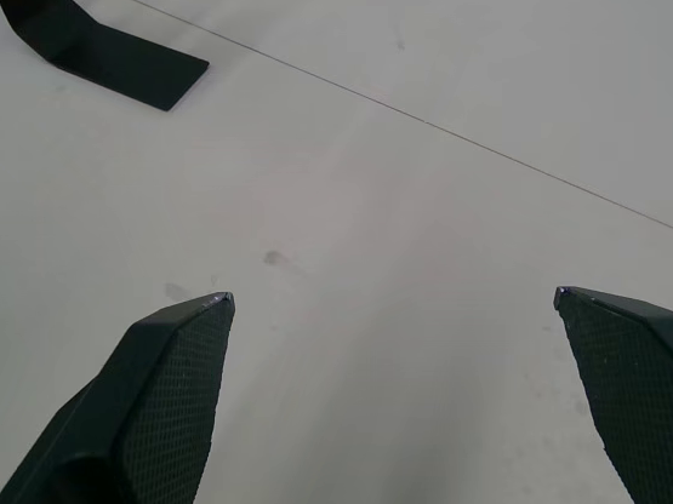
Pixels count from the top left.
**Question:** Is the spot at (273, 57) farther from the camera than the spot at (657, 485)? True or false?
**Answer:** true

**Question:** What's the range from the camera to the spot at (167, 401)?
**Answer:** around 68 mm

**Question:** Give me the depth of the spot at (211, 107).
**Answer:** around 322 mm

**Question:** Checking: how far is the spot at (231, 309) from my camera right now?
**Answer:** around 105 mm

**Question:** distance the spot at (273, 57) and the spot at (657, 485)
**Answer:** around 353 mm

